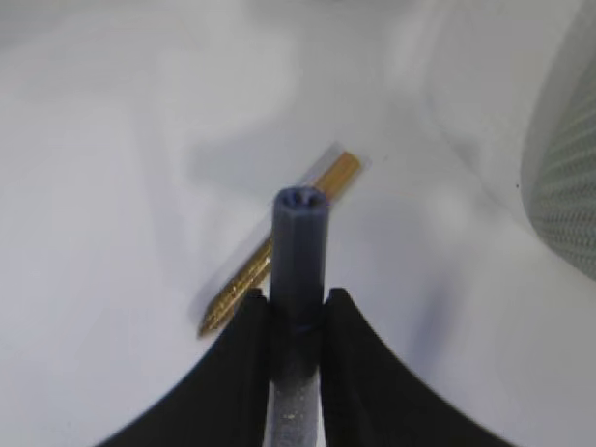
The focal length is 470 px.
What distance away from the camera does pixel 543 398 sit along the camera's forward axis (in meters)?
0.273

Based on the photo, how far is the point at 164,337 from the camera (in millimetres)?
268

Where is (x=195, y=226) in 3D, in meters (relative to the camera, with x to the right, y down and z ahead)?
(-0.059, 0.002, 0.271)

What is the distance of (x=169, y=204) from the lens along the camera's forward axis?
0.271 metres

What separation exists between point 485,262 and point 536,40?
135mm

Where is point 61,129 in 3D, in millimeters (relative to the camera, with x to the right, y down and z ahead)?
(-135, -54, 271)

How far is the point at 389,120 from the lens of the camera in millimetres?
276

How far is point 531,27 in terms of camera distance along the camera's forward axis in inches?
10.99

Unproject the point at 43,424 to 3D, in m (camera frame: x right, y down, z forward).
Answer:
(-0.138, 0.109, 0.265)

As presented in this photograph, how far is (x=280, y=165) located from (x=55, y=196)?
0.422ft

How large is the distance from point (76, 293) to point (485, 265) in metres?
0.232

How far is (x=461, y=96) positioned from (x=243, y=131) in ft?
0.424

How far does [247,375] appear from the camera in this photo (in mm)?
80

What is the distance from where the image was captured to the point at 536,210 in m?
0.263

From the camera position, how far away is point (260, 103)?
274 millimetres

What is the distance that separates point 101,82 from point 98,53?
17 millimetres

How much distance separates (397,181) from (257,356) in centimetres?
20.4

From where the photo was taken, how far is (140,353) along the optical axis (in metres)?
0.268
